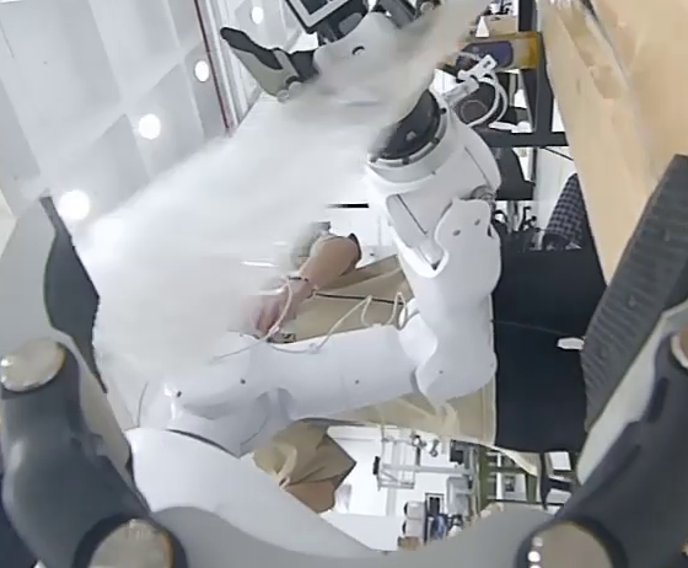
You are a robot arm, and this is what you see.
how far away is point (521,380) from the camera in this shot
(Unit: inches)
That's 43.0in.
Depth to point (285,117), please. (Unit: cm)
It's about 34.3cm away.
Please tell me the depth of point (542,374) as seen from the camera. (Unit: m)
I'd say 1.090m.
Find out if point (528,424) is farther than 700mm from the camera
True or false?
true
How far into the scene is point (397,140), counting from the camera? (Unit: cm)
I'd estimate 39.8cm.
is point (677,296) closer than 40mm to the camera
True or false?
false
